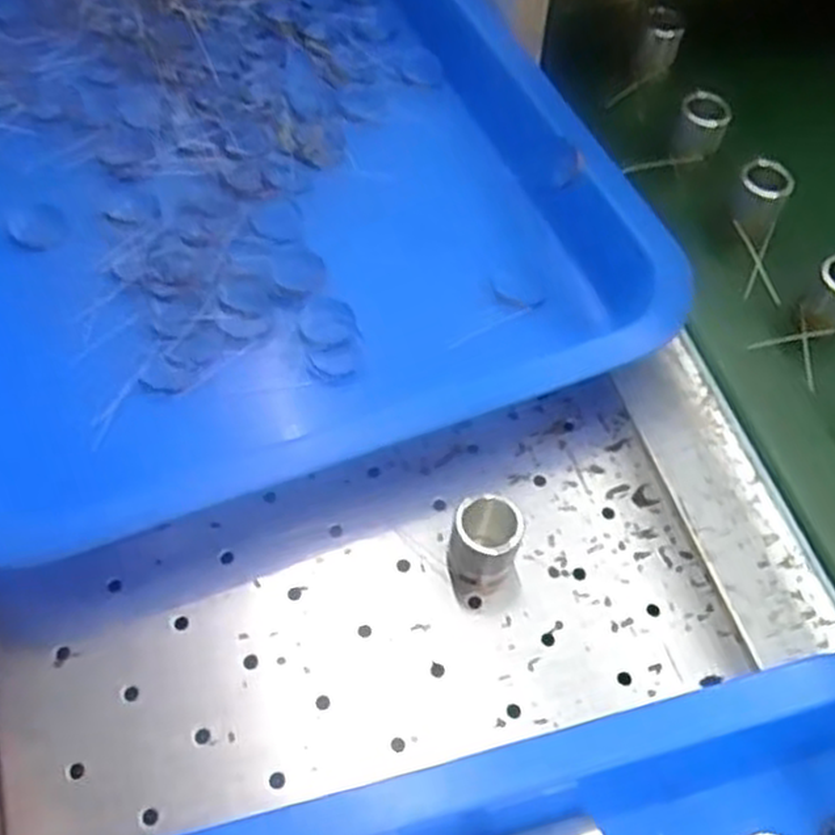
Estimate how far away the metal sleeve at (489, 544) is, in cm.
32.1
